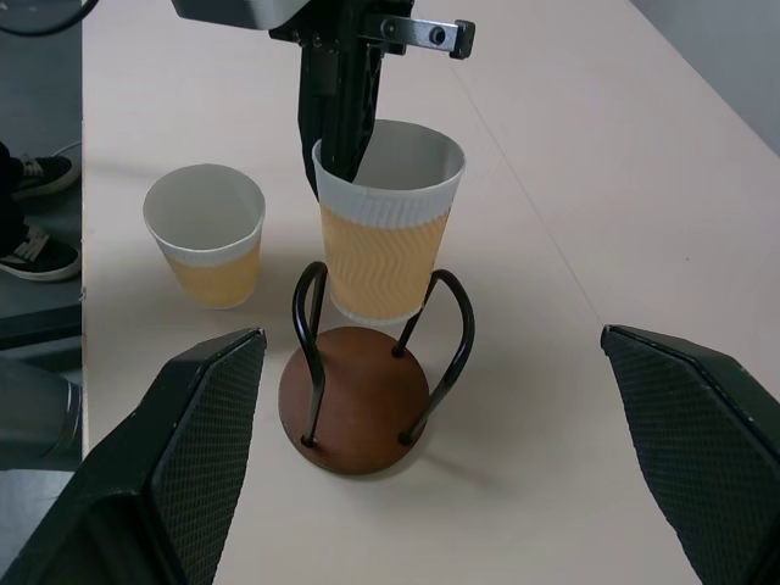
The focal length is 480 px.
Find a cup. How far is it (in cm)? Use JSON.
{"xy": [204, 212], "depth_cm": 33.8}
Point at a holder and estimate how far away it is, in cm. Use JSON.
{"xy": [356, 432], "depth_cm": 32.0}
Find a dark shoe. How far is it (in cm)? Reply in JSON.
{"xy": [42, 258], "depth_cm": 108.8}
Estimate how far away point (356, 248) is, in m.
0.222
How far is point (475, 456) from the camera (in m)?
0.332
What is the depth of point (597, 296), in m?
0.430
